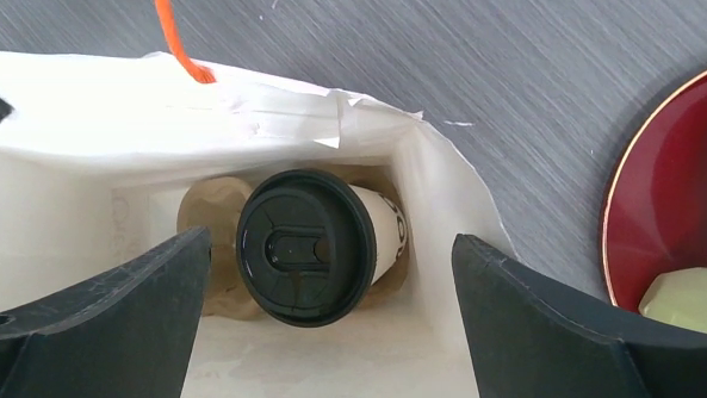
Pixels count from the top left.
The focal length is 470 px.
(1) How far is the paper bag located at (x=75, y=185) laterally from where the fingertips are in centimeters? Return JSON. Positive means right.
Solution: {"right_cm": -15.9}
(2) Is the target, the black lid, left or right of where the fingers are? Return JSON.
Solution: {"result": "left"}
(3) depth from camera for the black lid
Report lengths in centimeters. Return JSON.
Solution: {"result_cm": 25.6}
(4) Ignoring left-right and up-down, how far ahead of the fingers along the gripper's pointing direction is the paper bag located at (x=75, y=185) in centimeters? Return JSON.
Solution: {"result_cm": 10.2}
